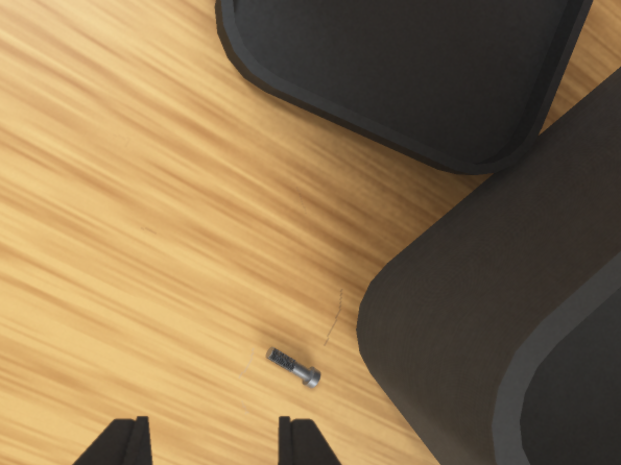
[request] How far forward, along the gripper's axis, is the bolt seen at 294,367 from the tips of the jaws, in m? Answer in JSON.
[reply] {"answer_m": 0.089}
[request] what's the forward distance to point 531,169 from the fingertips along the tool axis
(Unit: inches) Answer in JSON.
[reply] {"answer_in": 4.6}
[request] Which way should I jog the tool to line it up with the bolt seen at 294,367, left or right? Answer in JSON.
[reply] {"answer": "right"}
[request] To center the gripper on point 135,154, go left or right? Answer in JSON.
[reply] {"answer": "left"}
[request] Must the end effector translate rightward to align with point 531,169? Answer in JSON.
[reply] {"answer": true}
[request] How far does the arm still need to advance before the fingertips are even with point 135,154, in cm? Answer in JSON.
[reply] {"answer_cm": 10.2}
